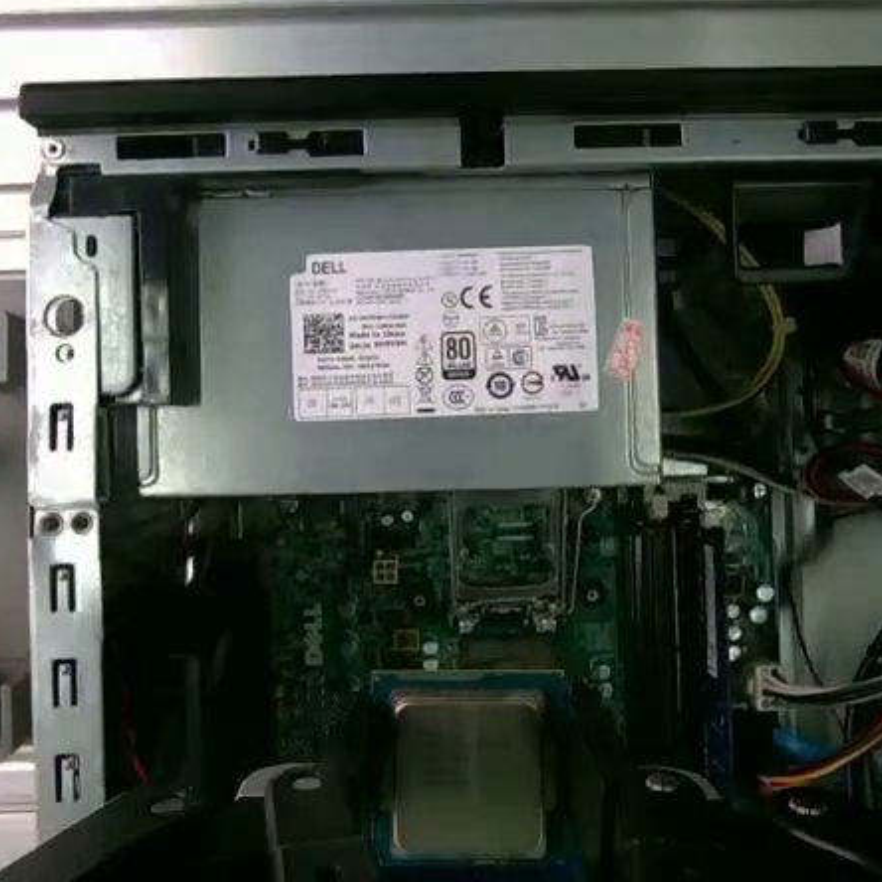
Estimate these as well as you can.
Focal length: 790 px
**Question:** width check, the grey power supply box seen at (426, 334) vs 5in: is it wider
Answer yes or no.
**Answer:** no

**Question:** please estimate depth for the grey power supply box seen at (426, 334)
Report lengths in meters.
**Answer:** 0.201m

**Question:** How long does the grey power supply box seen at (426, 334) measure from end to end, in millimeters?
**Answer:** 116mm

